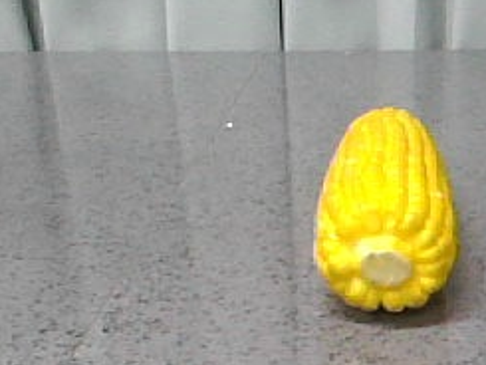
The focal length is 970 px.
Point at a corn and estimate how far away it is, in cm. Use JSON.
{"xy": [385, 207], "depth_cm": 33.3}
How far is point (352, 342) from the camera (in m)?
0.336
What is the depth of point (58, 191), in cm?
48.6
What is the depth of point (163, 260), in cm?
40.6
